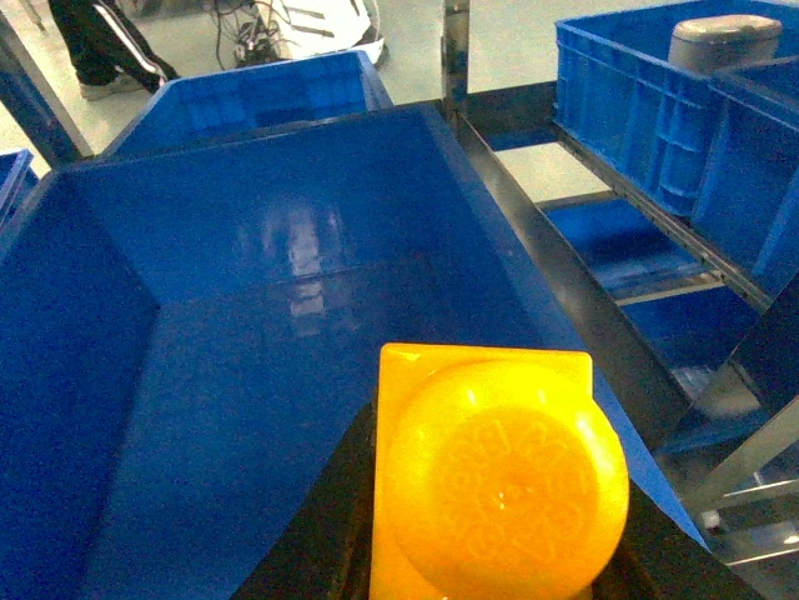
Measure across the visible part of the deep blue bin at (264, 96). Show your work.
Physical size ~ 33.6 cm
Endpoints: (132, 121), (379, 76)
Size in pixels = sqrt((379 - 132)**2 + (121 - 76)**2) = 251 px
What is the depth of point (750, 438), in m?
0.277
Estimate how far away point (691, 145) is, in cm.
55.7
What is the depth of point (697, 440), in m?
0.317
